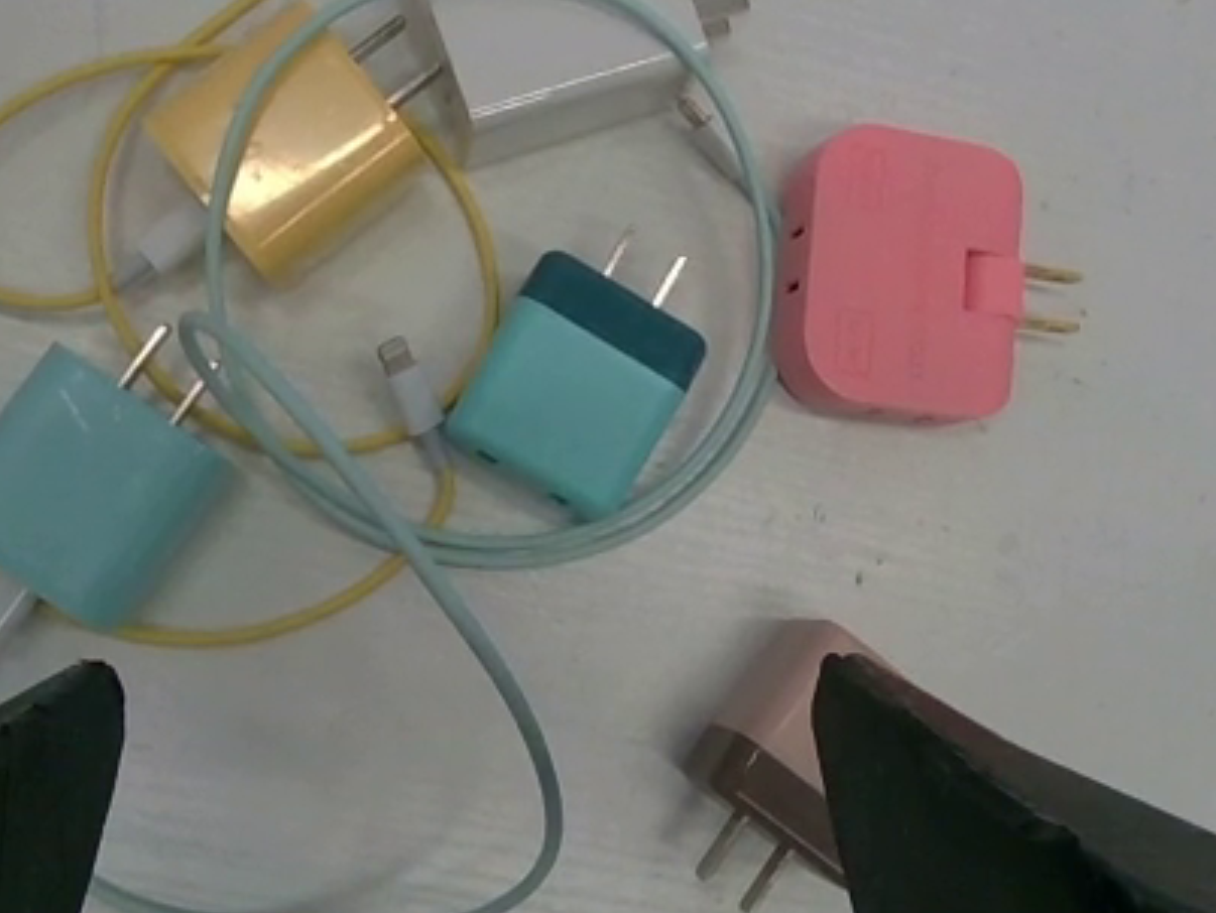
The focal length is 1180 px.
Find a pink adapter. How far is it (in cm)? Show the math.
Pixel: (902, 276)
Edge pixels: (920, 422), (940, 138)
Apparent size = √((940 - 920)² + (422 - 138)²) = 285 px
Real size ≈ 6.6 cm
Depth = focal length × real size / apparent size = 1180 × 6.6 / 285 = 27.3 cm
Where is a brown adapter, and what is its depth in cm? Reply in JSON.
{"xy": [754, 760], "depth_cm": 24.2}
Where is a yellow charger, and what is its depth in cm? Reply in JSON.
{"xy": [331, 149], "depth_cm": 23.4}
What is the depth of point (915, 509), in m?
0.281
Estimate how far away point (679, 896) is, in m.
0.265
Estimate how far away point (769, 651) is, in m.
0.267
